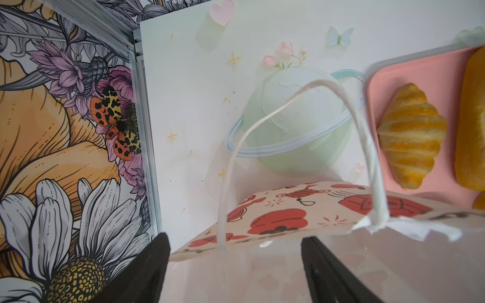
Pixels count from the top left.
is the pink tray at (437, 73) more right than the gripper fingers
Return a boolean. true
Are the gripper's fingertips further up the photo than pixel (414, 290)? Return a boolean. true
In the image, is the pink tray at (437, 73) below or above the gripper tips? above
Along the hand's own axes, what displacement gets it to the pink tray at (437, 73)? right 12.9 inches, up 2.5 inches, forward 9.3 inches
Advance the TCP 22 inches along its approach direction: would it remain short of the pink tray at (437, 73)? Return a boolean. false
